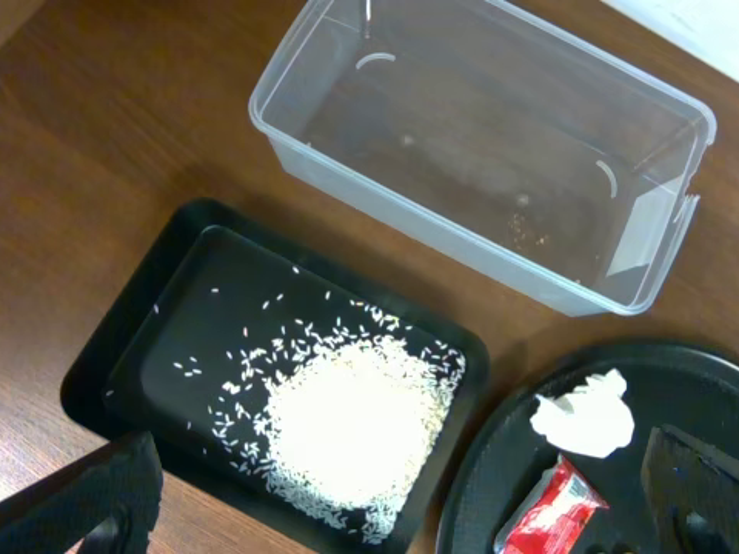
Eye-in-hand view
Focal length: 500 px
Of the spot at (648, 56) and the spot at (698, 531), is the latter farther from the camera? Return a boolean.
false
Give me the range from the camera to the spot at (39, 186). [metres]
0.438 metres
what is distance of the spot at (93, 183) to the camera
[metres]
0.440 metres
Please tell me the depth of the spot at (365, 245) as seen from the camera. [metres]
0.436 metres
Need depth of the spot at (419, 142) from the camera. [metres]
0.458 metres
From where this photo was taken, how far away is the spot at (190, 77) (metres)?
0.467 metres
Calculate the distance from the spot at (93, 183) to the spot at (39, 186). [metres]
0.043 metres
